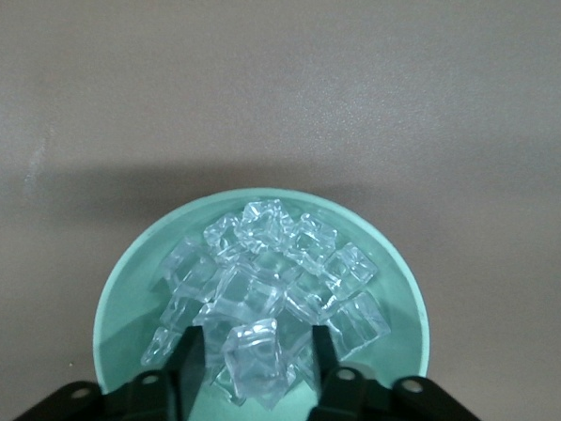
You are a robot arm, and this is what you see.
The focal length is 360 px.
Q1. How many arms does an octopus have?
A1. An octopus has eight arms.

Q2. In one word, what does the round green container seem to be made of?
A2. Plastic

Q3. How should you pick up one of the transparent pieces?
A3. Close your fingers gently on opposite sides of a single piece near the top of the pile so its neighbours aren't scattered.

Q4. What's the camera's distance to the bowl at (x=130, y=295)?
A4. 15.5 centimeters.

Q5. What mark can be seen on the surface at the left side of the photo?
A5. A faint pale smudge

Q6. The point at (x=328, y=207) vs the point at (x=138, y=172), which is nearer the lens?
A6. The point at (x=328, y=207).

